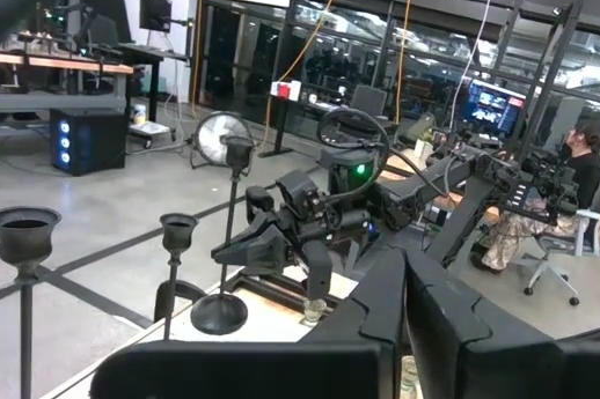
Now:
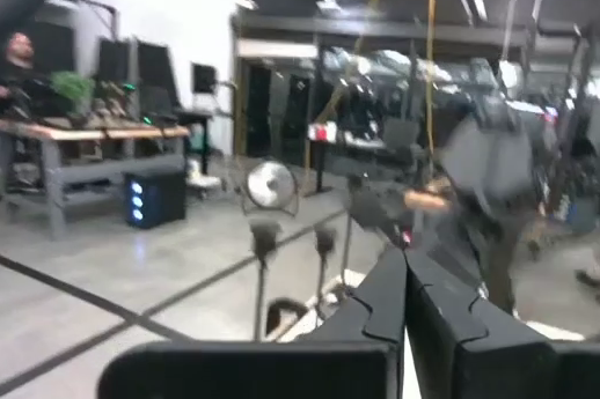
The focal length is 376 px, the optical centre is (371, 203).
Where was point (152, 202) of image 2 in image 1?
[82, 145]
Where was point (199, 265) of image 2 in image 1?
[133, 220]
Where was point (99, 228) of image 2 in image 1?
[17, 168]
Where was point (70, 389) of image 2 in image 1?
out of view
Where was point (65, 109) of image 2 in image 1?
out of view
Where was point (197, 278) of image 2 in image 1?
[128, 233]
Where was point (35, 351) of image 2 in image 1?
out of view
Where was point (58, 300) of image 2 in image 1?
out of view
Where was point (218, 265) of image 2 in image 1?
[154, 221]
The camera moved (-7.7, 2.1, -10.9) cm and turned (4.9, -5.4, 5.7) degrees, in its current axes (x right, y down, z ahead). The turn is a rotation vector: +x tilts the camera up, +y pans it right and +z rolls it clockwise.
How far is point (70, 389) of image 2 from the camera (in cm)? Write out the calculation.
Same point in image 1: out of view, so can't triangulate
Depth: about 153.4 cm
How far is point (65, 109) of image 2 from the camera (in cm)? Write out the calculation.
Same point in image 1: out of view, so can't triangulate
Depth: about 269.5 cm
